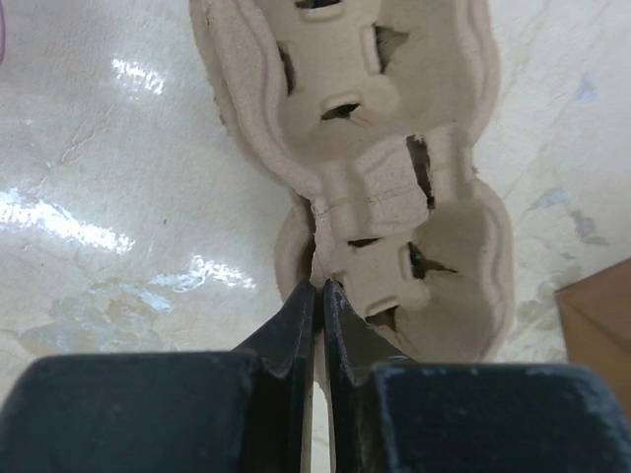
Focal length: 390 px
Identify the one closer to the camera: point (71,259) or point (345,213).
(A) point (71,259)
(B) point (345,213)
(B) point (345,213)

Tell me which of point (326,450) and point (82,133) is more distant from the lens.
(A) point (326,450)
(B) point (82,133)
(A) point (326,450)

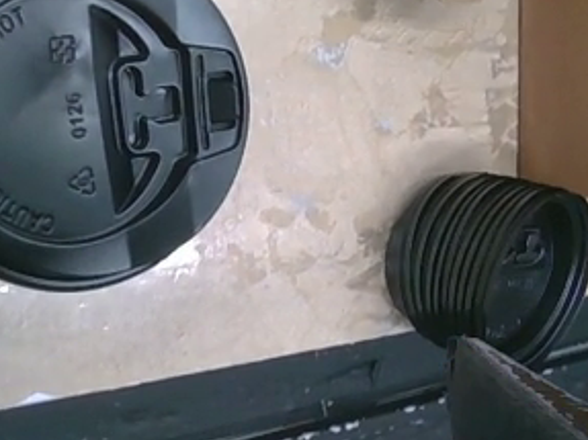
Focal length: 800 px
Identify the one closer to the camera: point (189,58) or point (416,76).
(A) point (189,58)
(B) point (416,76)
(A) point (189,58)

Tell me which of point (312,107) and point (574,393) is more distant from the lens.
(A) point (574,393)
(B) point (312,107)
(A) point (574,393)

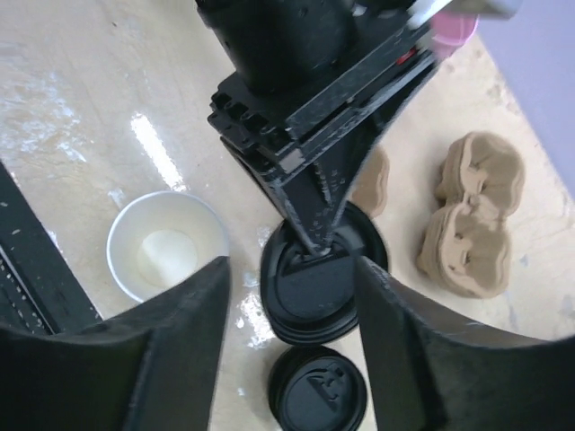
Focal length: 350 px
Identify the one closer to the camera: point (149,312) or point (266,173).
(A) point (149,312)
(B) point (266,173)
(A) point (149,312)

Tell me which of point (375,78) and point (312,381) is more distant from the lens.
(A) point (375,78)
(B) point (312,381)
(B) point (312,381)

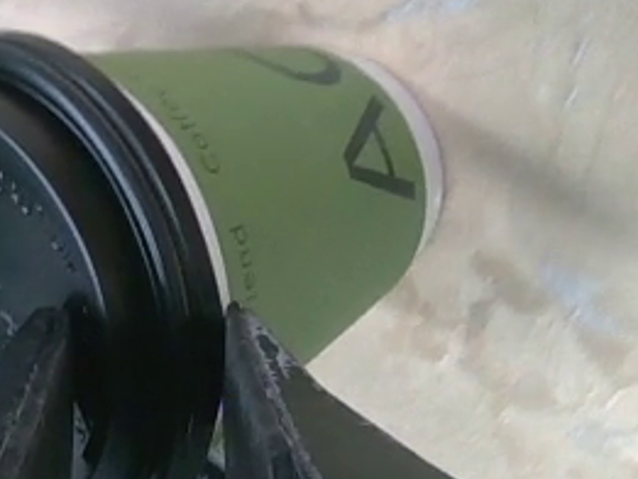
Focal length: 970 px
Identify the one closer to the camera: point (323,402) or point (130,426).
(A) point (130,426)
(B) point (323,402)
(B) point (323,402)

Tell me which of point (482,145) and point (238,184) is more distant from the lens.
(A) point (482,145)
(B) point (238,184)
(A) point (482,145)

